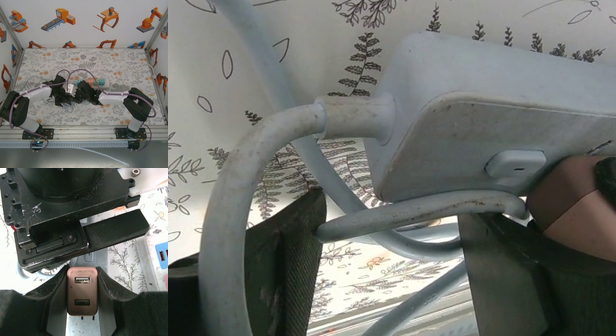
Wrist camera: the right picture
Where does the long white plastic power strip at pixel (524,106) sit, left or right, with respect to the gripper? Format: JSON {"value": "right"}
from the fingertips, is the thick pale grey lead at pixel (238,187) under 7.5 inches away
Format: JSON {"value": true}
